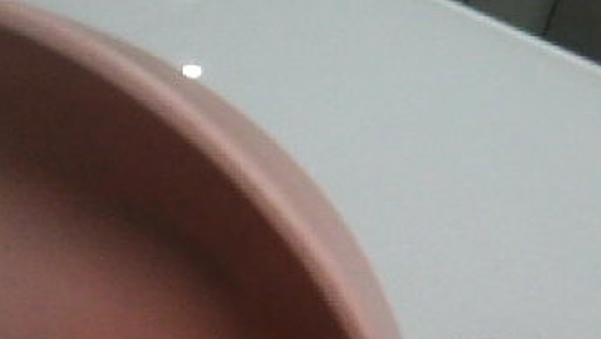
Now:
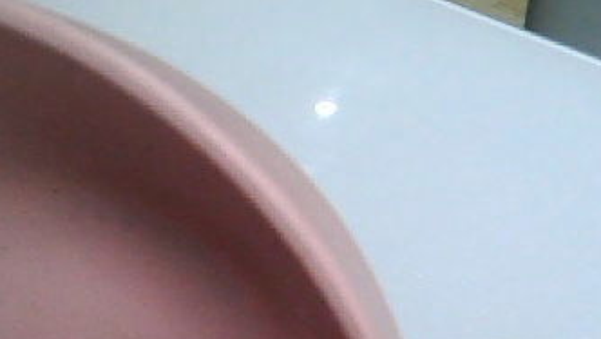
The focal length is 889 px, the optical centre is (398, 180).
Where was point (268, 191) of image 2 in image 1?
moved
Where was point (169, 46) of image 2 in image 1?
out of view
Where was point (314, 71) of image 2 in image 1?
out of view
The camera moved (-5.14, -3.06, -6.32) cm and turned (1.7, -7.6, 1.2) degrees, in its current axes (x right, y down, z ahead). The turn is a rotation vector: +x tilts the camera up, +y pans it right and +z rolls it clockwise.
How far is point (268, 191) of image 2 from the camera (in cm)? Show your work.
In image 1: it moved, so can't triangulate
Depth ≈ 9.2 cm
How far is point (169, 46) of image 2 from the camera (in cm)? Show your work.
In image 1: out of view, so can't triangulate
Depth ≈ 72.2 cm
